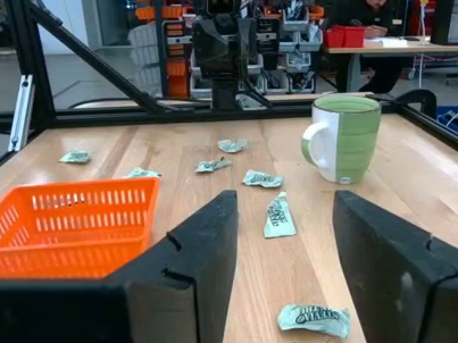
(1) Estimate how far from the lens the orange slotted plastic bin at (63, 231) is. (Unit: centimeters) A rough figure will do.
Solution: 39 centimeters
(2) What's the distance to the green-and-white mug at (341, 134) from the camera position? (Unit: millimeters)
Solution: 454 millimeters
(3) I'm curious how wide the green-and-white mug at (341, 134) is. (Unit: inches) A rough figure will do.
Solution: 4 inches
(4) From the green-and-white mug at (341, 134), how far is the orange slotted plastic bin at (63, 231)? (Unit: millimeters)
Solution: 336 millimeters
